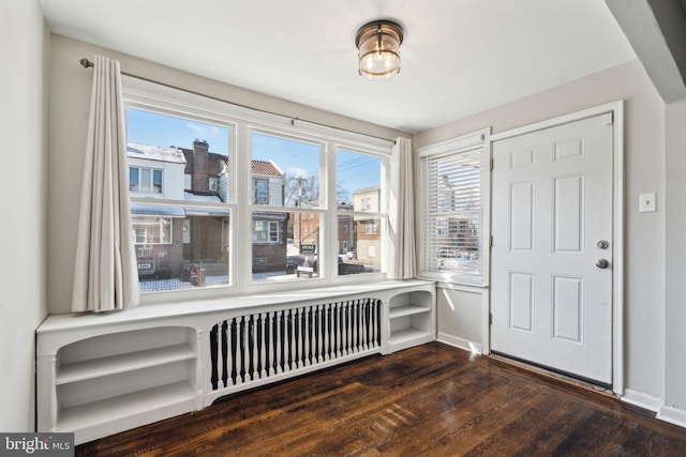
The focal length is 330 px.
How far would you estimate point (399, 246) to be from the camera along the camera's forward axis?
151 inches

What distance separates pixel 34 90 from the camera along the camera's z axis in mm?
1800

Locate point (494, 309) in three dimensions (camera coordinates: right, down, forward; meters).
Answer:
(1.52, 0.82, 3.29)

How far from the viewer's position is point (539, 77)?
2691 mm

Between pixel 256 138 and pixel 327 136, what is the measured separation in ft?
2.48

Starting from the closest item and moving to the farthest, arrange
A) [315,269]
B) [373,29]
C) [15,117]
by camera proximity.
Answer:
[15,117] < [373,29] < [315,269]

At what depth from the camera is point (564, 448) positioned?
1890 mm

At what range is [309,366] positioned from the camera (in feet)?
9.48

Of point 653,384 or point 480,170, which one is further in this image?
point 480,170

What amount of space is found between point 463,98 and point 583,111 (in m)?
0.97

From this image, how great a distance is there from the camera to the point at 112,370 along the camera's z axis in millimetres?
2055

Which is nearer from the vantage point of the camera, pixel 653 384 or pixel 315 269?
pixel 653 384

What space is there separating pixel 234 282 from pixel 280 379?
906 millimetres

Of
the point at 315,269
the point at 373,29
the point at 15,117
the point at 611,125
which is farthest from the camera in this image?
the point at 315,269

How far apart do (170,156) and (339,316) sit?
79.2 inches

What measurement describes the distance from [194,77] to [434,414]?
3.14 m

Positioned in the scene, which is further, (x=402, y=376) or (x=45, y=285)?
(x=402, y=376)

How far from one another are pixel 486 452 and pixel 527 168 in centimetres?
236

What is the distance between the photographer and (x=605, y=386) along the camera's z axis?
2545mm

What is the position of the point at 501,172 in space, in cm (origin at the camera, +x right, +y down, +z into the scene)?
(156, -55, 325)

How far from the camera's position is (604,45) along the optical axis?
7.32ft

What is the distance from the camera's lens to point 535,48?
2270 mm

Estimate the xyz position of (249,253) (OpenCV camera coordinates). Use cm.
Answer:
(-84, 22, 293)
